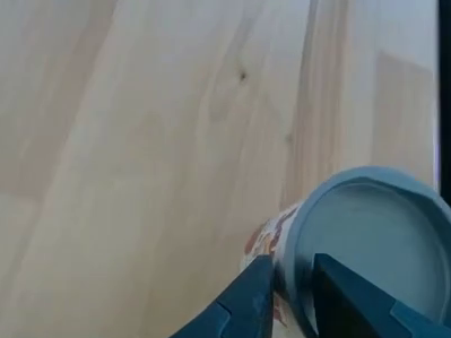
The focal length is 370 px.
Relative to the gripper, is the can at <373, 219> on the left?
no
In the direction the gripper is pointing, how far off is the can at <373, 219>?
approximately 14 mm
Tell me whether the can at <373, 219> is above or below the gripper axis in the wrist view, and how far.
11 mm up
